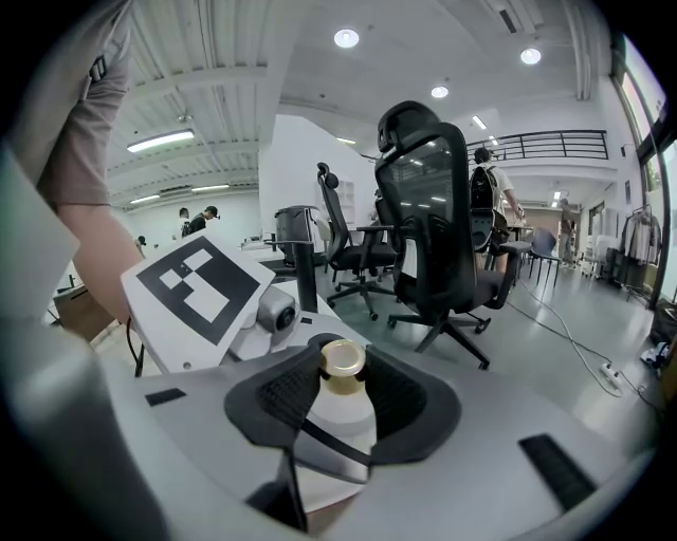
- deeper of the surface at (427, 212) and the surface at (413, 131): The surface at (427, 212)
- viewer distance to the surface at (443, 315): 77.3 cm
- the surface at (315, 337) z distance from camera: 13.0 cm
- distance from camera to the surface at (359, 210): 412.0 cm
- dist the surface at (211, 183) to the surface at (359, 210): 433.4 cm
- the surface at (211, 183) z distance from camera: 348.8 cm
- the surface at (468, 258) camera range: 45.1 cm
